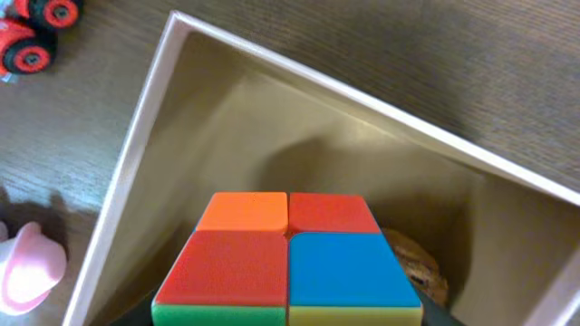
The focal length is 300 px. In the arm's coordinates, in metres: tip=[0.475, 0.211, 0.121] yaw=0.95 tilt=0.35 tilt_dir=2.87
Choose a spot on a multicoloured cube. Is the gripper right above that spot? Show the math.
Multicoloured cube: at (289, 258)
Going straight down, the gripper lands at: (309, 191)
Gap right in the picture: about 0.004 m
Gap up in the picture: about 0.015 m, ignoring height (the point only appears below the landing spot because of the viewpoint)
Picture right, in the arm's axes = (cos(yaw), sin(yaw)) = (cos(0.95), sin(0.95)) = (0.582, 0.813)
Picture up, in the arm's axes = (-sin(yaw), cos(yaw)) = (-0.813, 0.582)
Move = gap right * picture right + gap up * picture up = 0.004 * (0.582, 0.813) + 0.015 * (-0.813, 0.582) = (-0.010, 0.012) m
Goal = tip + move = (0.475, 0.211) + (-0.010, 0.012) = (0.465, 0.223) m
Length of the move = sqrt((-0.010)^2 + 0.012^2) = 0.016 m
Lined up (within 0.02 m)? 0.016 < 0.02, so yes
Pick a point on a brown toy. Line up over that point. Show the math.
Brown toy: at (419, 266)
Going straight down, the gripper lands at: (309, 191)
Gap right in the picture: about 0.064 m
Gap up in the picture: about -0.028 m
Picture right, in the arm's axes = (cos(yaw), sin(yaw)) = (cos(0.95), sin(0.95)) = (0.582, 0.813)
Picture up, in the arm's axes = (-sin(yaw), cos(yaw)) = (-0.813, 0.582)
Move = gap right * picture right + gap up * picture up = 0.064 * (0.582, 0.813) + (-0.028) * (-0.813, 0.582) = (0.060, 0.036) m
Goal = tip + move = (0.475, 0.211) + (0.060, 0.036) = (0.535, 0.247) m
Length of the move = sqrt(0.060^2 + 0.036^2) = 0.070 m
Lined up before the move (within 0.02 m)? 0.070 >= 0.02, so no
